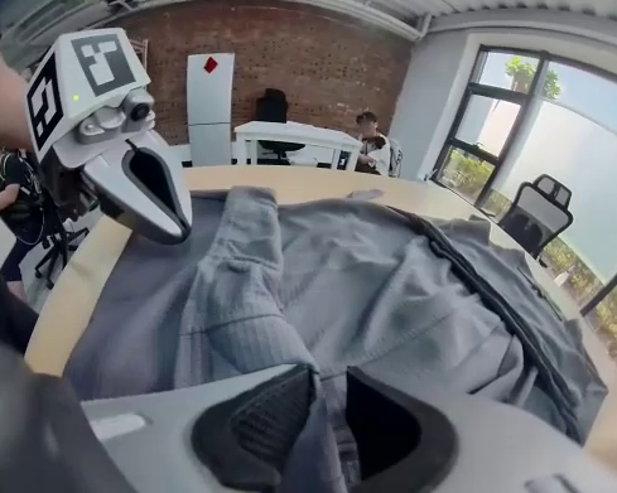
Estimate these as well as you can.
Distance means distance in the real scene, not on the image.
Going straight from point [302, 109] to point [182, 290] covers 3312 millimetres.
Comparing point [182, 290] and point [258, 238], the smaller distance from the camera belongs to point [182, 290].
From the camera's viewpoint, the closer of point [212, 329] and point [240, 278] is point [212, 329].
